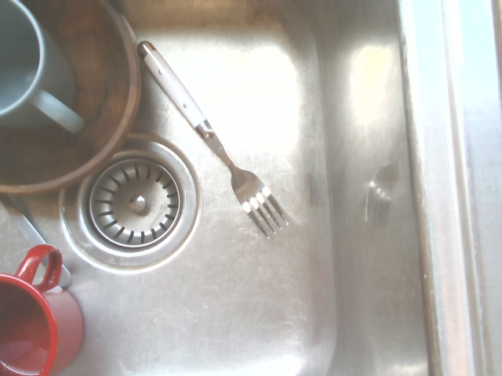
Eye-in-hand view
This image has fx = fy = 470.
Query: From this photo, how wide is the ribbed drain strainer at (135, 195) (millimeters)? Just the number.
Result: 79
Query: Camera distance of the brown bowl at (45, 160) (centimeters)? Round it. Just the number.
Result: 40
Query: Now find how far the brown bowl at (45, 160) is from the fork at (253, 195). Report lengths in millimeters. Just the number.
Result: 175
